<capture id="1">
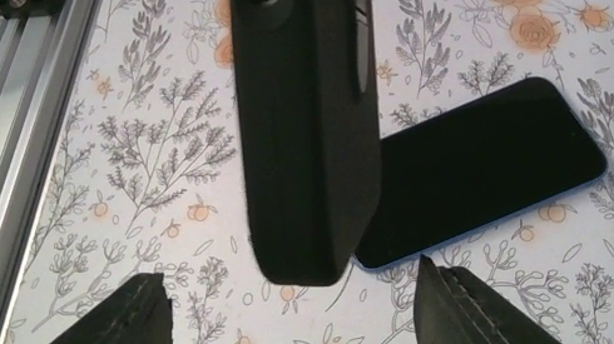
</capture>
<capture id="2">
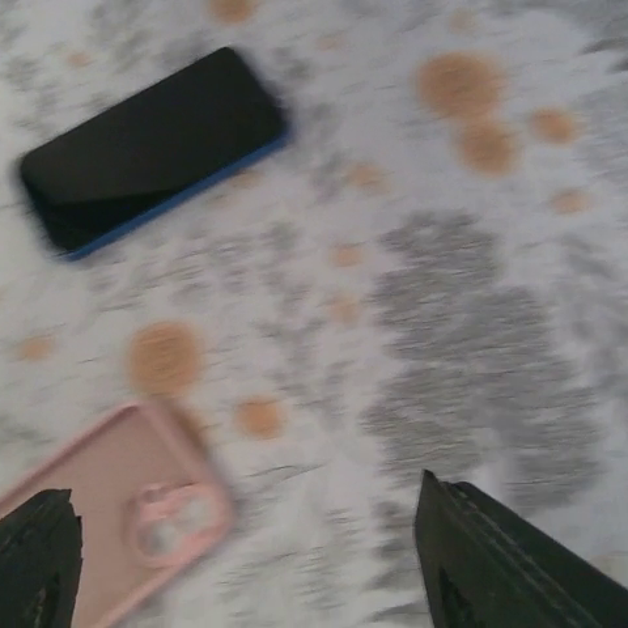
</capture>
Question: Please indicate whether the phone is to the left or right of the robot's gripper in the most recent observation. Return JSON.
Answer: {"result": "left"}

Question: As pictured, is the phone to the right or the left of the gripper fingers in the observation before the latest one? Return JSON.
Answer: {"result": "right"}

